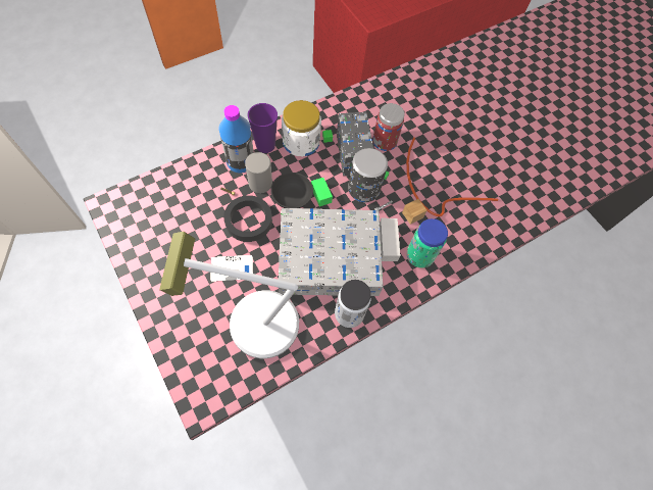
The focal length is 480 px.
depth reading for the jar at pixel (301,128) (feet)	3
depth reading for the spot at (581,448) (feet)	5
depth reading for the bottle at pixel (236,139) (feet)	3
depth reading for the spot at (375,101) (feet)	4
depth reading for the spot at (285,123) (feet)	3
depth reading for the spot at (187,151) (feet)	7
